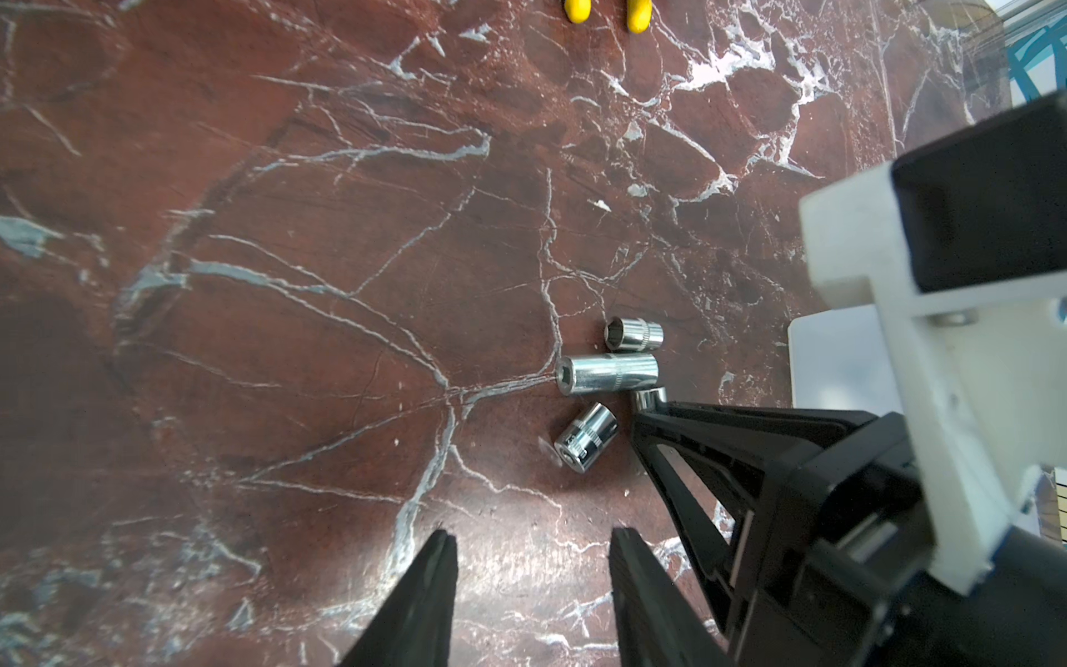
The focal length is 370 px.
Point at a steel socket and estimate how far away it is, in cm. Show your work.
Location: (591, 432)
Opposite edges: (571, 422), (602, 450)
Size in the image = sqrt((602 - 571)**2 + (450 - 422)**2) = 42 px
True size ~ 1.7 cm
Distance from the camera = focal length * true size / size in the image = 370 * 1.7 / 42 = 15.0 cm
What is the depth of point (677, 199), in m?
0.218
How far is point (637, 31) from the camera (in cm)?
20.6
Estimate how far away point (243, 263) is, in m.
0.129
